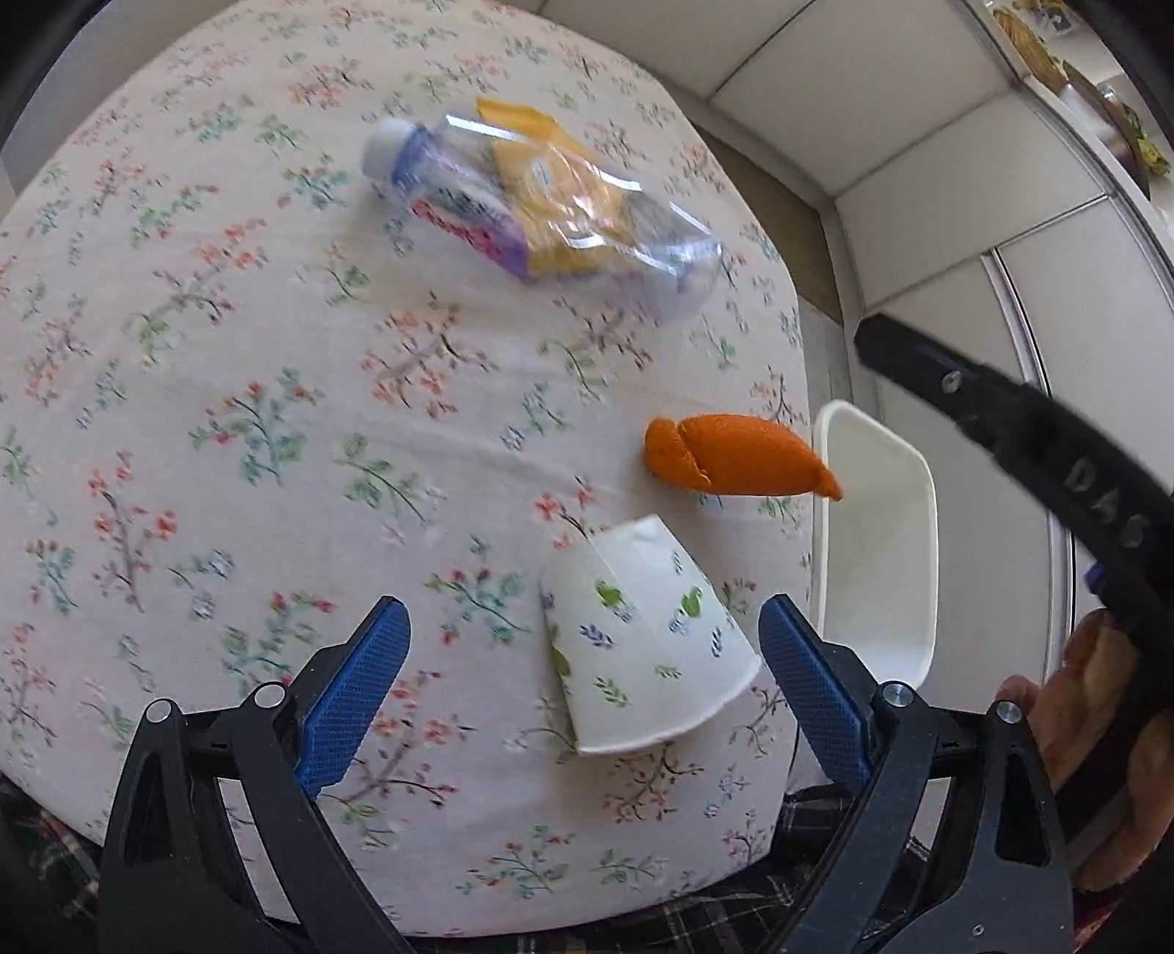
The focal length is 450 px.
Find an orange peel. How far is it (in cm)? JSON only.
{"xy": [737, 464], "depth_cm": 18.8}
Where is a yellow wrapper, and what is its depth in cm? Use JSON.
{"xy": [565, 191], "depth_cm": 19.5}
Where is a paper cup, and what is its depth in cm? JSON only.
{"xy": [642, 649], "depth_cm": 15.3}
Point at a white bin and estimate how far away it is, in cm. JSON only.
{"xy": [877, 543], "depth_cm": 41.1}
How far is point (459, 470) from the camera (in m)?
0.17
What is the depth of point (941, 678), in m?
0.45
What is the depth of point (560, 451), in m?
0.19
